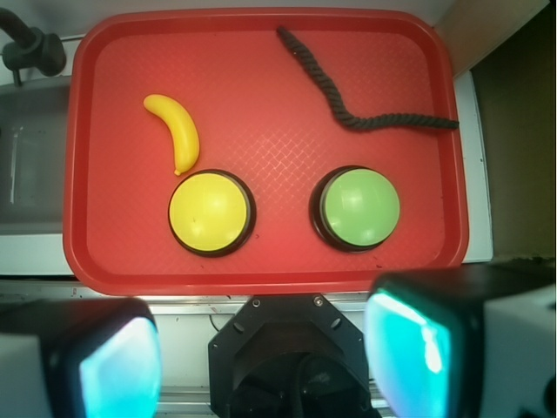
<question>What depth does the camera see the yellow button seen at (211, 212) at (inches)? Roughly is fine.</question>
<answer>11 inches</answer>
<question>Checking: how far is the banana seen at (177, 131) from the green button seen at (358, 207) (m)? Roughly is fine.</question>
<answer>0.20 meters</answer>
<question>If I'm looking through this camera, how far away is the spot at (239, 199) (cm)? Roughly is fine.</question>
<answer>27 centimeters</answer>
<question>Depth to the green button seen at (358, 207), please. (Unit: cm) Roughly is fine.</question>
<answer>27 centimeters</answer>
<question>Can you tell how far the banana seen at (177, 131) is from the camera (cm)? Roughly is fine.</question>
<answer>30 centimeters</answer>
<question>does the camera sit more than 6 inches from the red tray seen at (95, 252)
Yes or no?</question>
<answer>yes</answer>
